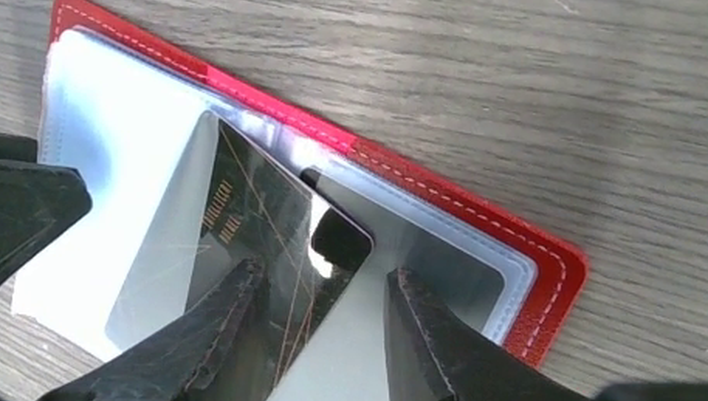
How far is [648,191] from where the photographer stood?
0.418ft

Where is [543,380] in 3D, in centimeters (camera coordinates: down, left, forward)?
(2.3, -2.4, 8.4)

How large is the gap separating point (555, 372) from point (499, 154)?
0.05m

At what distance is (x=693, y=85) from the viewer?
0.391ft

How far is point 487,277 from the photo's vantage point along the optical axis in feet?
0.48

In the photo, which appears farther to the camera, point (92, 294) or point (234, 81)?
point (92, 294)

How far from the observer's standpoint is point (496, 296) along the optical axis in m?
0.15

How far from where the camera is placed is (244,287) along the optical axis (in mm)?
127

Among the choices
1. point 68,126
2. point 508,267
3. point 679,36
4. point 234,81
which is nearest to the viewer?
point 679,36

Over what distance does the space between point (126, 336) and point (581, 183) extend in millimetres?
148

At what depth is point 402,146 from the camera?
0.15 metres

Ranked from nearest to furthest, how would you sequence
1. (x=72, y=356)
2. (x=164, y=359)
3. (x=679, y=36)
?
(x=164, y=359) < (x=679, y=36) < (x=72, y=356)

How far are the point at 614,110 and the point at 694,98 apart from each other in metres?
0.01

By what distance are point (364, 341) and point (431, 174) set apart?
0.05 meters

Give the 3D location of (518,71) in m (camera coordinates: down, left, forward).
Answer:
(-0.025, -0.032, 0.133)

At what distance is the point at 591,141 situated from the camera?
0.13 meters

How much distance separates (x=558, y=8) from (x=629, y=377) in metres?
0.07

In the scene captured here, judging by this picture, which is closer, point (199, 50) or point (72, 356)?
point (199, 50)

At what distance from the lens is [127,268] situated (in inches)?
7.96

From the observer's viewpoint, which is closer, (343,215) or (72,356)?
(343,215)

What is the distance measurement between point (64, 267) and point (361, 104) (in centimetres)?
12.7

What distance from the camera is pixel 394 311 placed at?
12.6 cm

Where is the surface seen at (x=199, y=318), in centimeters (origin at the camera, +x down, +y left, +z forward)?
(1.9, 2.5, 10.9)
